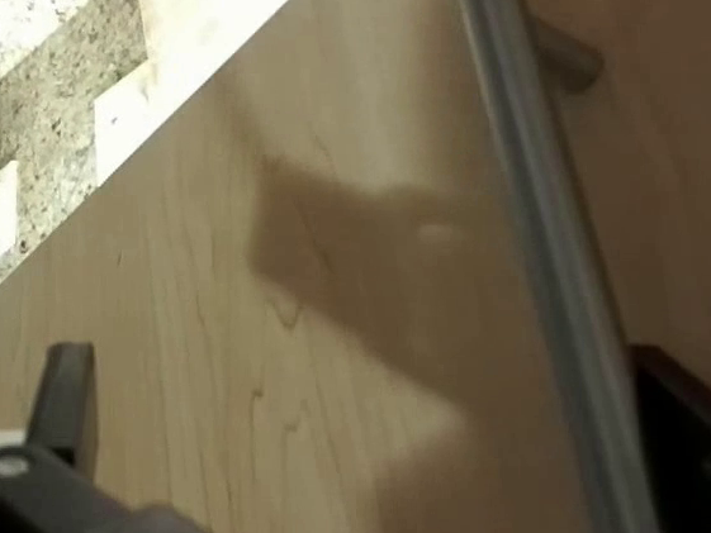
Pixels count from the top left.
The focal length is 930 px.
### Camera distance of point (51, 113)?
Around 1.063 m.

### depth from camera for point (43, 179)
Approximately 1.031 m.

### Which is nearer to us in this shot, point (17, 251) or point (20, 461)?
Point (20, 461) is closest.

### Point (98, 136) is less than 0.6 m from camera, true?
No

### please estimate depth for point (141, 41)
Close to 0.987 m.

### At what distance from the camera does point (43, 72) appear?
Looks like 1.094 m.

